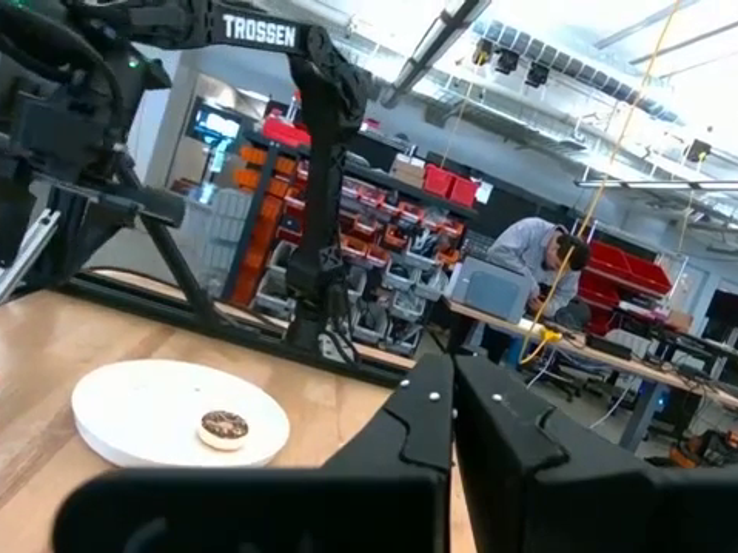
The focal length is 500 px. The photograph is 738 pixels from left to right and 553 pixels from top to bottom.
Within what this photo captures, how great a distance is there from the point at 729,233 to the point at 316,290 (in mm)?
5291

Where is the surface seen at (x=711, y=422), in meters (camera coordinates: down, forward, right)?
(1.085, 3.493, 2.534)

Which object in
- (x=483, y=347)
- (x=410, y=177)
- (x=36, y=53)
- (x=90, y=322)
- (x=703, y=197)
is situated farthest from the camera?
(x=703, y=197)

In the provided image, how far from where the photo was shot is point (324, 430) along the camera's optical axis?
1.853 feet

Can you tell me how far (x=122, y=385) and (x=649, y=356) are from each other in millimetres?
2920

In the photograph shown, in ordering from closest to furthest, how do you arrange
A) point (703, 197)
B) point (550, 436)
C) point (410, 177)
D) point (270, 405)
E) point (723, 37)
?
1. point (550, 436)
2. point (270, 405)
3. point (410, 177)
4. point (723, 37)
5. point (703, 197)

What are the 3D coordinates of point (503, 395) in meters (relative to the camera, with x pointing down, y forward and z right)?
(0.019, 0.079, 0.022)

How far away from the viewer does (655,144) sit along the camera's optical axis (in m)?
4.244

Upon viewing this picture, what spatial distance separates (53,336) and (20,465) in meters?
0.235

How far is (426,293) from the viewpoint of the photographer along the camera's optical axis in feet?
7.427

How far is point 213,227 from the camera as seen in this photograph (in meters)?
2.736

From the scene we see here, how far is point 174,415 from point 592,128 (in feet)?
15.066

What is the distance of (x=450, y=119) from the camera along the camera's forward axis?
15.248ft

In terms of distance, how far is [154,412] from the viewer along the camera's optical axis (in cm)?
47.5

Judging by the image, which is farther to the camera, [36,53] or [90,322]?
[90,322]

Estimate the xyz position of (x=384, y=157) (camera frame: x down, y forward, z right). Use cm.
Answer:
(-56.9, 239.0, 7.8)

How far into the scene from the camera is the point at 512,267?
7.715ft

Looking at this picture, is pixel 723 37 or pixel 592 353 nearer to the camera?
pixel 592 353

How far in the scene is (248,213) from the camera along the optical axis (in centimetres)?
248.2

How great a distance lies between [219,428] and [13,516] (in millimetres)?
172

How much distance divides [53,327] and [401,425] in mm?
638

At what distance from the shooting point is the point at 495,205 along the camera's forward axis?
459.1cm
